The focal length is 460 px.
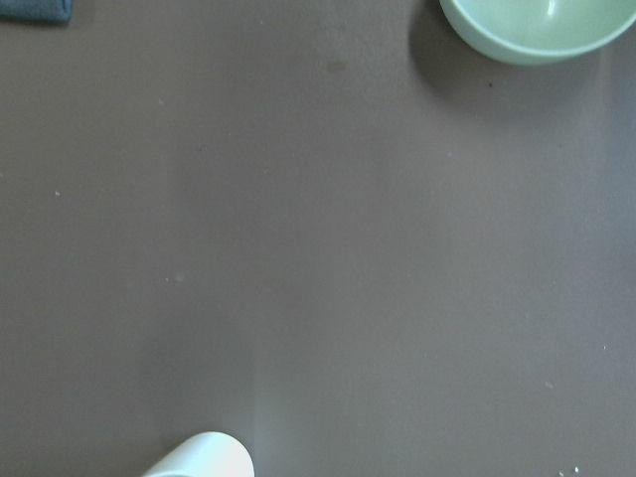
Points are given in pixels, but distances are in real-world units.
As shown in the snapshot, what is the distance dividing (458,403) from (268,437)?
0.133m

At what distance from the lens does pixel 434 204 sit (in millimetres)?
323

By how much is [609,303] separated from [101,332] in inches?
13.96

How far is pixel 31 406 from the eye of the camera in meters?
0.319

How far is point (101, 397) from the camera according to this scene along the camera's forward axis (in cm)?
31.9

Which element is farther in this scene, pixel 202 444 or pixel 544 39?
pixel 544 39

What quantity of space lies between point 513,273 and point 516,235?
0.089 ft

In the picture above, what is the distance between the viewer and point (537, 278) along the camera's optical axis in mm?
320

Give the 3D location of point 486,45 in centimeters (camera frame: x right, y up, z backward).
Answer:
(10.2, 11.8, -28.1)

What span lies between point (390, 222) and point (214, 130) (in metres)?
0.141

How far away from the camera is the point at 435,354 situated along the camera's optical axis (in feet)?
1.045

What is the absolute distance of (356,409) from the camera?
317mm

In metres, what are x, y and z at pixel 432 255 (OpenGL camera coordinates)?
(0.079, -0.013, -0.321)

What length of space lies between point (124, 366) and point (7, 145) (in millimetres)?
179

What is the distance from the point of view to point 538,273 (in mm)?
320

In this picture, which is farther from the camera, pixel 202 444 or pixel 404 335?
pixel 404 335

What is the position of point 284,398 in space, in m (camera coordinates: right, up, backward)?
(-0.024, -0.112, -0.318)

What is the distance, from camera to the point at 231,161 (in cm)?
32.6

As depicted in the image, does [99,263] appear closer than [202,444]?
No

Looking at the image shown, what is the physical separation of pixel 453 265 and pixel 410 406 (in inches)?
4.01

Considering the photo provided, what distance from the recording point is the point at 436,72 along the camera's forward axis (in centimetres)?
32.8
